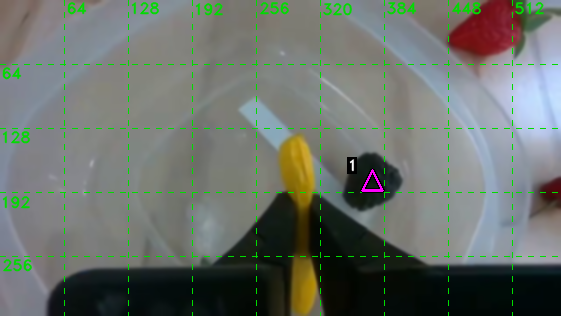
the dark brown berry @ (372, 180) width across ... 2 centimetres.
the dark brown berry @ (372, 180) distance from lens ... 12 centimetres.
